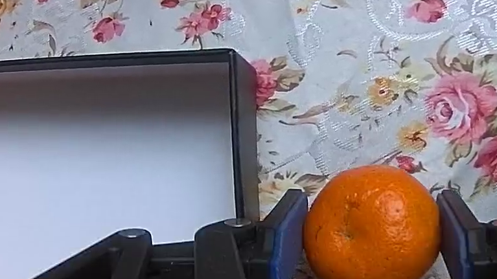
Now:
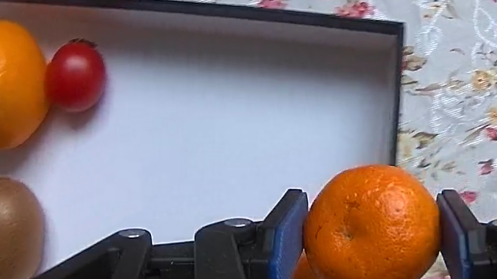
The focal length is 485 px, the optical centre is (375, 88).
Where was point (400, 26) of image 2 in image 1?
[231, 52]
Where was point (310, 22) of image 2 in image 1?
[123, 62]
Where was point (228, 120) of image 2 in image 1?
[78, 185]
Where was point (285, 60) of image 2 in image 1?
[126, 102]
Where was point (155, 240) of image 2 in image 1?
out of view
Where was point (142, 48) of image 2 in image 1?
out of view
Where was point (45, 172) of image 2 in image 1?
out of view
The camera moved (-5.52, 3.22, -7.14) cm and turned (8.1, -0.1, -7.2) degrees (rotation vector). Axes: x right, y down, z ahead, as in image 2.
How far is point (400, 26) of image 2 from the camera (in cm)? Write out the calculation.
Match in image 1: (231, 52)
Lens distortion: too large to triangulate
Depth by eye ~ 21.7 cm
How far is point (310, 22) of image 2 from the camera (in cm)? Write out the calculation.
Match in image 1: (123, 62)
Lens distortion: too large to triangulate
Depth by eye ~ 22.1 cm
